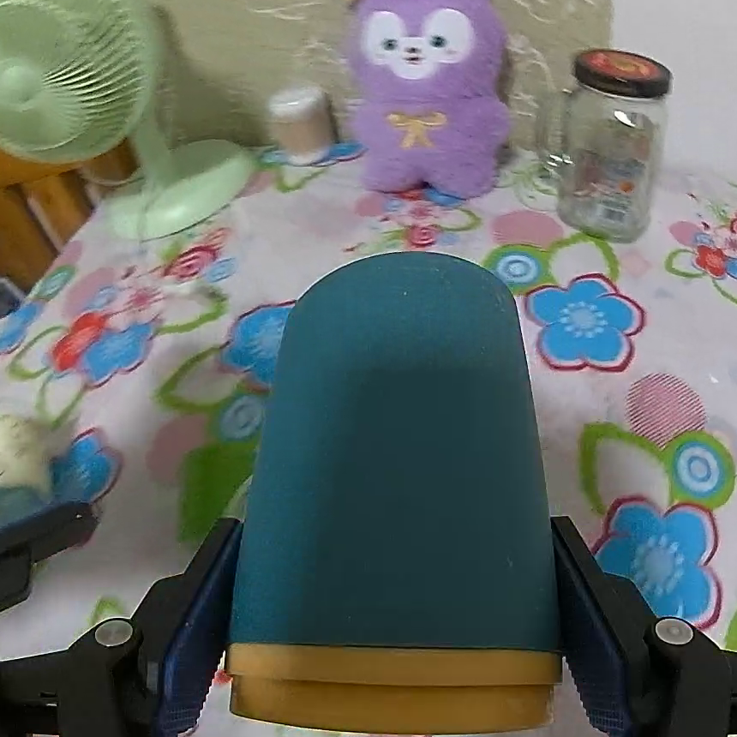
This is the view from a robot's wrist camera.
Please compare the teal cup and the flowered tablecloth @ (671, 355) and say which is nearer to the camera.
Answer:
The closer one is the teal cup.
Does the teal cup measure less than 4 centimetres from side to side?
Answer:
no
Compute the norm of the vector from the teal cup @ (392, 482) to the flowered tablecloth. Measure in centimeters.
Answer:
Just about 29.5 centimetres.
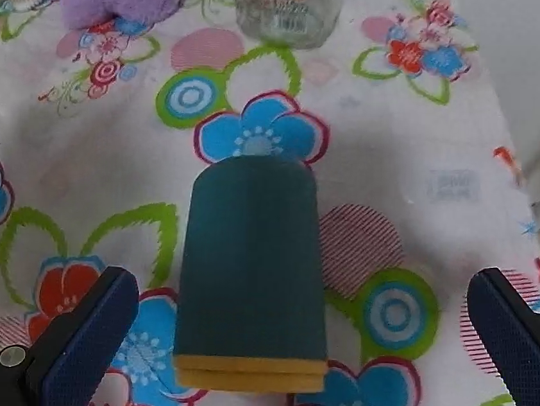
Please compare the dark teal cup and the flowered tablecloth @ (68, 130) and say which is nearer to the camera.
Answer:
The closer one is the dark teal cup.
Does the dark teal cup measure less than 3 centimetres from side to side?
Answer:
no
Compute the norm of the vector from the flowered tablecloth to the dark teal cup @ (251, 277). Measure in centimeters.
Answer:
Just about 19.4 centimetres.
